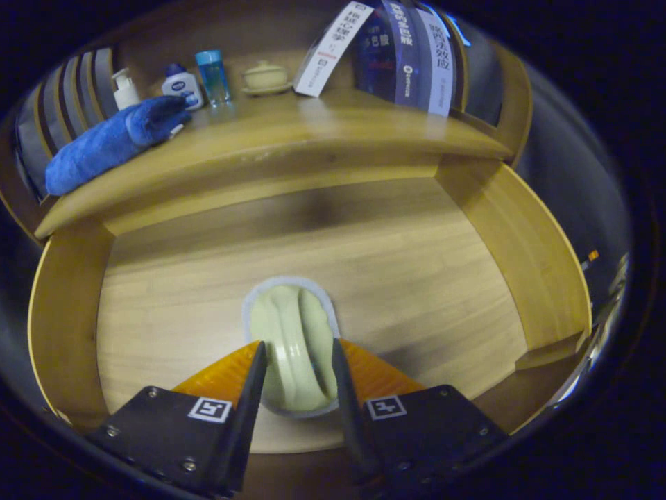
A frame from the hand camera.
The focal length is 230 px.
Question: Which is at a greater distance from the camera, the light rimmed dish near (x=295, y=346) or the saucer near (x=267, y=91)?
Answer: The saucer.

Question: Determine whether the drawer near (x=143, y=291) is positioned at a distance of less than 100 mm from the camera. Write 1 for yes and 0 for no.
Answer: 0

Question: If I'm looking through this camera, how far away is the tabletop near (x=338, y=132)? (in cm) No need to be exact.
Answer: 15 cm.

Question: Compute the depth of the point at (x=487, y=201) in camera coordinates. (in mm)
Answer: 221 mm.

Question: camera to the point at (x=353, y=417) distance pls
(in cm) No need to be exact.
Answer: 6 cm.

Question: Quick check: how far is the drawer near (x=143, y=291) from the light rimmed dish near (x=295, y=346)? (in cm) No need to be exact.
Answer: 19 cm.

